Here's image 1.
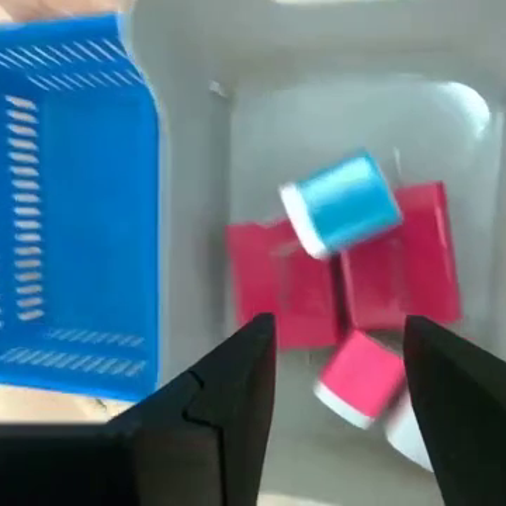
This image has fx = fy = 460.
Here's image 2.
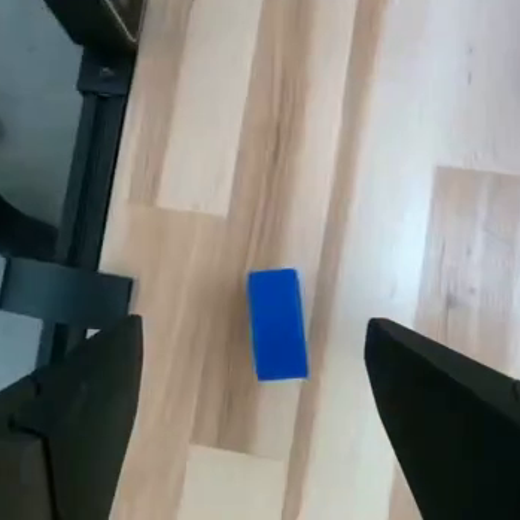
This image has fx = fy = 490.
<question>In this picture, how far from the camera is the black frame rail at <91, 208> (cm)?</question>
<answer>~22.2 centimeters</answer>
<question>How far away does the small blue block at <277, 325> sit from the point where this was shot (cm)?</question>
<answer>~15.0 centimeters</answer>
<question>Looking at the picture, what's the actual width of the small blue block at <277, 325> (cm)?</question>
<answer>~1.6 centimeters</answer>
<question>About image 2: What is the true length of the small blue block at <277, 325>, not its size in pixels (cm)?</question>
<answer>~3.4 centimeters</answer>
